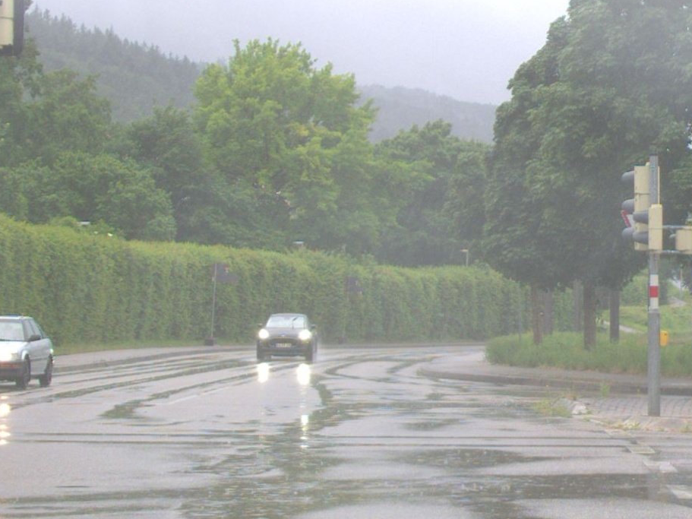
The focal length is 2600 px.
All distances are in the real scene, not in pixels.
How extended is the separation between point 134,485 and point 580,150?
32.0 metres

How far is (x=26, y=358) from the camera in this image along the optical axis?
48.5m

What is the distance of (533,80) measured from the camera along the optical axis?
6418cm

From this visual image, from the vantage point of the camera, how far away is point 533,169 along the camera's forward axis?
6249 centimetres

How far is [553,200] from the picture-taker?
62326 mm

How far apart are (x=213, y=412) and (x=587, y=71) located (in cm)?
3034

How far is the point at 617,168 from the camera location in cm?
5204

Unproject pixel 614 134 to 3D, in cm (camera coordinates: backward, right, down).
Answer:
(-5185, 537, -249)

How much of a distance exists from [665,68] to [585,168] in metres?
2.54

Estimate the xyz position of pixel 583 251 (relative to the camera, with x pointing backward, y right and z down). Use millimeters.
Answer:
(-62273, 5704, -187)

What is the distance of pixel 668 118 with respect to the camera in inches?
2003

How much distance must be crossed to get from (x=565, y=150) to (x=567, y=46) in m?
10.4

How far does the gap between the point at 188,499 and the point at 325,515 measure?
1.52 metres

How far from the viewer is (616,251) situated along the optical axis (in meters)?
61.9

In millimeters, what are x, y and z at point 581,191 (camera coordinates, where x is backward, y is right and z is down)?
(-52360, 4741, -1377)

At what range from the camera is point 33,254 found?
75.5 m

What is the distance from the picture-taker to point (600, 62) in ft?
171
